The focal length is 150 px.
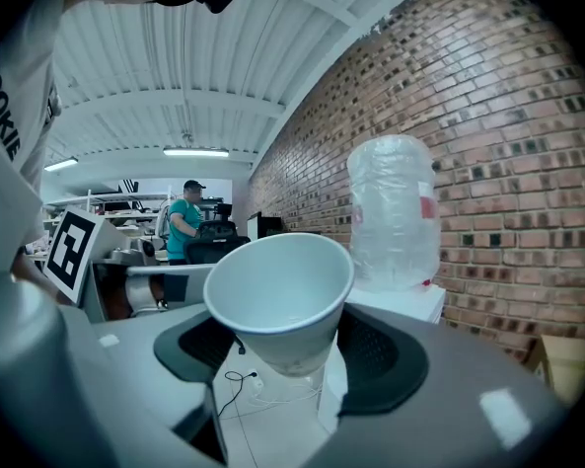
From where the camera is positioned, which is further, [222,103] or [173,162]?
[173,162]

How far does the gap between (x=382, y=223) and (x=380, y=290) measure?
0.623 feet

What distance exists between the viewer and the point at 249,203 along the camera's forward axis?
354.0cm

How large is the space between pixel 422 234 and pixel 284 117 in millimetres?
2058

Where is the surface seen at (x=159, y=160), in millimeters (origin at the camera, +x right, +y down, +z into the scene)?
(-2829, -1571, 2320)

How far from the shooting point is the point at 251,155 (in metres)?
3.056

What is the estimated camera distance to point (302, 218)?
1.386 m

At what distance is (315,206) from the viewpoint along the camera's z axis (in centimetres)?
120.6

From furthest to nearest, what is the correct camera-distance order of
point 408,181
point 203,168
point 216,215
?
point 203,168
point 216,215
point 408,181

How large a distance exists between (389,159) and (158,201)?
3.777m

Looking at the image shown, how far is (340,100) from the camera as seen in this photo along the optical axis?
2.700 feet

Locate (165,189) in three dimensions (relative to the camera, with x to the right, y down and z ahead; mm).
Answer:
(-3384, -1196, 3138)

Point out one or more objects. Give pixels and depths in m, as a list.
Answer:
- cup (282, 292): 0.096 m

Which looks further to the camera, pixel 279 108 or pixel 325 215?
pixel 279 108

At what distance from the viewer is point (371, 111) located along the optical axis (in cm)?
64.7

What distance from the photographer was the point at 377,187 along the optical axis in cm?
34.5

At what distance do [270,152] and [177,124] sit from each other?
1.680m

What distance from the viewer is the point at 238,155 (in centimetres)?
295.3
